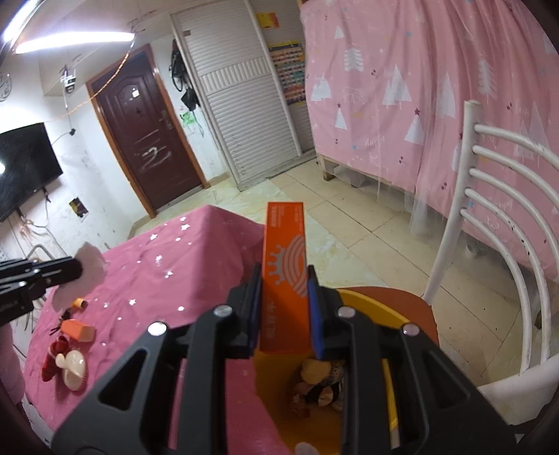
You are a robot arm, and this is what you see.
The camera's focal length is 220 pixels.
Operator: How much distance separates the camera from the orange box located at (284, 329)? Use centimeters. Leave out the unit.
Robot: 8.8
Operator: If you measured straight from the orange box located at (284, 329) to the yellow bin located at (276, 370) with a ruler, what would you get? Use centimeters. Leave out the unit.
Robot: 30.0
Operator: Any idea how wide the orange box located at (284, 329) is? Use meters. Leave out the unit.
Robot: 0.022
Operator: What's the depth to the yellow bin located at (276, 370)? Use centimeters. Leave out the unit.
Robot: 30.5
